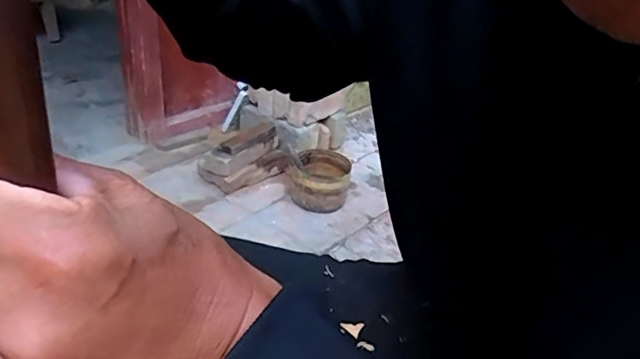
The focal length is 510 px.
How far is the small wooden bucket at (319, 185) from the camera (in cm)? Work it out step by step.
Edge pixels: (288, 172), (351, 172)
True size ≈ 17.7 cm
Size in pixels = 351 − 288 = 63 px
Distance from the camera = focal length × true size / size in pixels = 510 × 17.7 / 63 = 143.3 cm
